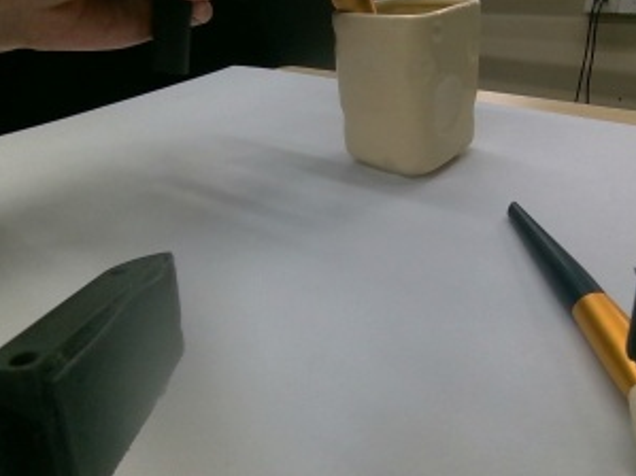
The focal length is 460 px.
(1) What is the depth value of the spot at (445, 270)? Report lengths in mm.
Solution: 237 mm
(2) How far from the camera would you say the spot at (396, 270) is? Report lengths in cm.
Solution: 24.3 cm
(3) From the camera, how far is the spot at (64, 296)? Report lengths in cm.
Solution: 26.3 cm
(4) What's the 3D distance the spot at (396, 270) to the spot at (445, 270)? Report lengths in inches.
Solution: 1.0 in
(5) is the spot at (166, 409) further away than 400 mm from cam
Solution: no
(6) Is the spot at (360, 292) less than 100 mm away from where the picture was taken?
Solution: no
